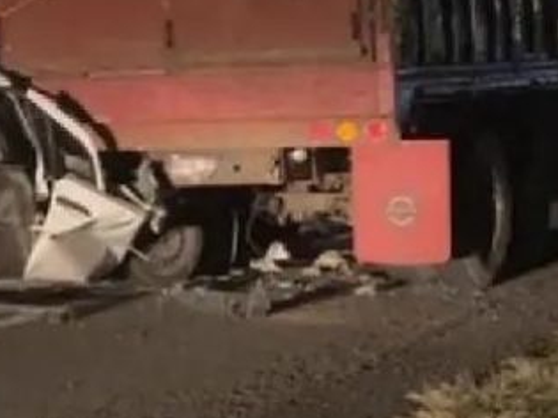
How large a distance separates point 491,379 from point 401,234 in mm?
3119

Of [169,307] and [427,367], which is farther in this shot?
[169,307]

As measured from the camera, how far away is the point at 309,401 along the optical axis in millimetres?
9138

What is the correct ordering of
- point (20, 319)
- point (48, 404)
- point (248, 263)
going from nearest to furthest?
1. point (48, 404)
2. point (20, 319)
3. point (248, 263)

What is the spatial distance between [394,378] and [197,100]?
3.14 meters

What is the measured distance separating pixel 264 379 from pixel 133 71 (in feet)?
11.2

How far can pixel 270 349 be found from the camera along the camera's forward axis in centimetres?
1066

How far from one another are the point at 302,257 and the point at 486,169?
166cm

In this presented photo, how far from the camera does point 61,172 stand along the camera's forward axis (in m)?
12.1

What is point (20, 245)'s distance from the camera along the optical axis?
11.8 meters

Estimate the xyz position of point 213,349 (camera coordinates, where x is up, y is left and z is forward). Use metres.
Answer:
(-0.78, 0.36, 10.60)

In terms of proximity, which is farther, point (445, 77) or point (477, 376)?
point (445, 77)

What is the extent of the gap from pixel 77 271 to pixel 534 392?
14.3 ft

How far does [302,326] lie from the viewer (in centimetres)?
1153

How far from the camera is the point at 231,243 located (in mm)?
13719

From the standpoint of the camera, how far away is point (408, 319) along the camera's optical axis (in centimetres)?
1191

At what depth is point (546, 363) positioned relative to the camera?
9.40 metres

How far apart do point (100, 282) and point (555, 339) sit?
3.70 m

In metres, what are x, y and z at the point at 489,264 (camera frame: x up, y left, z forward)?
(-0.39, -1.47, 13.67)

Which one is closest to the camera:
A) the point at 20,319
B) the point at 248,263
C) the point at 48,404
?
the point at 48,404

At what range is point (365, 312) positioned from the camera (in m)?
12.2

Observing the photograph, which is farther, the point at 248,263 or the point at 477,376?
the point at 248,263

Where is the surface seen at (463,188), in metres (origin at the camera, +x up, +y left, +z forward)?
(0.14, -1.24, 13.18)
